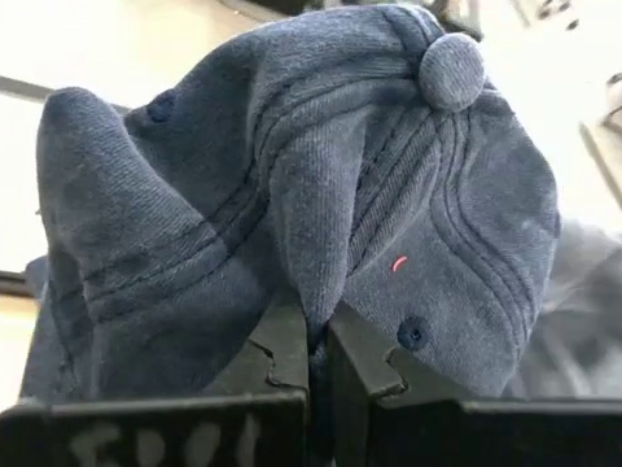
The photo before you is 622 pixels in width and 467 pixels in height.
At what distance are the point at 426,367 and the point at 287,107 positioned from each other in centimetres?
6.8

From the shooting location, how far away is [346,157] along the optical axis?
0.105m

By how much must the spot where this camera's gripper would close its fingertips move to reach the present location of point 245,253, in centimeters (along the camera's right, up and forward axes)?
(-1.8, 1.5, 0.0)

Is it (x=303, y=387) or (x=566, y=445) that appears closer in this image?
(x=566, y=445)

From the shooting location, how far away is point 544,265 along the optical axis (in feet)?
0.427

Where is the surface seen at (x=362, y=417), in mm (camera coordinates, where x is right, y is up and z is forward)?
(8, -29, 66)

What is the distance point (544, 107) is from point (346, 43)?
3.171 meters

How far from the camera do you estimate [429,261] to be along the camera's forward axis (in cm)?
12.0

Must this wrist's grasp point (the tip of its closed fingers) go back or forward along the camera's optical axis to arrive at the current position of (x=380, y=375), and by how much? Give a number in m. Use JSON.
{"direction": "back", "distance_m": 0.044}

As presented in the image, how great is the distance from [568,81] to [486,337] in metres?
3.734

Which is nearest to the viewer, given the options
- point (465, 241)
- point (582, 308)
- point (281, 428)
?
point (281, 428)

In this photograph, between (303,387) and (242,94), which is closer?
(303,387)

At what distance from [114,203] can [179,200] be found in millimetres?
17

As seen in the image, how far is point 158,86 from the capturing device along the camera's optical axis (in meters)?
1.628

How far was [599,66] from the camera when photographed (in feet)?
11.312

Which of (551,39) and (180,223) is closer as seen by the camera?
(180,223)

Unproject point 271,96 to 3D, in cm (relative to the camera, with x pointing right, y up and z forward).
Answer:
(-1.0, 3.4, 10.5)

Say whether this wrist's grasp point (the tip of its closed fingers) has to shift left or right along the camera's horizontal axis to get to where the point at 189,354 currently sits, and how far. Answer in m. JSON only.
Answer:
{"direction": "left", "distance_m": 0.033}

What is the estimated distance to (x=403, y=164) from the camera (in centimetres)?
11.5

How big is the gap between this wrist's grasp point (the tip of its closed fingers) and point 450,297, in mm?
39

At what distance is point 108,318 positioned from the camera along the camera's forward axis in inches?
4.08

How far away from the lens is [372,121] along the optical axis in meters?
0.113

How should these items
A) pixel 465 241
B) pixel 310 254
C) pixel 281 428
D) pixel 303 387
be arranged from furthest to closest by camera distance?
pixel 465 241, pixel 310 254, pixel 303 387, pixel 281 428

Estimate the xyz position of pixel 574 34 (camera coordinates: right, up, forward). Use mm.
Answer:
(2190, 1660, 3676)

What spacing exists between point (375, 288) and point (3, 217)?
4.385 feet

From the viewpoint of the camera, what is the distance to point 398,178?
115 mm

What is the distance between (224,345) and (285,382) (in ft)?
0.159
